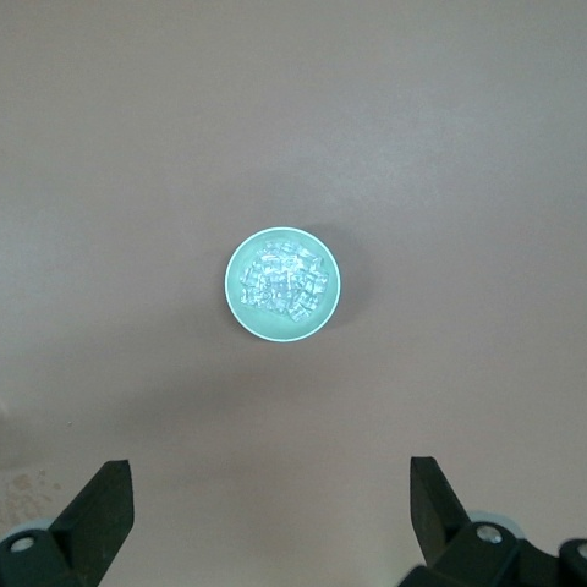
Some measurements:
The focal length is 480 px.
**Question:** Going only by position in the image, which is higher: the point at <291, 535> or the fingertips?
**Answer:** the fingertips

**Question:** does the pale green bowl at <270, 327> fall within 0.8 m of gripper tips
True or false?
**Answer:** true

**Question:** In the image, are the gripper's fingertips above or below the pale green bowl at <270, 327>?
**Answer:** below

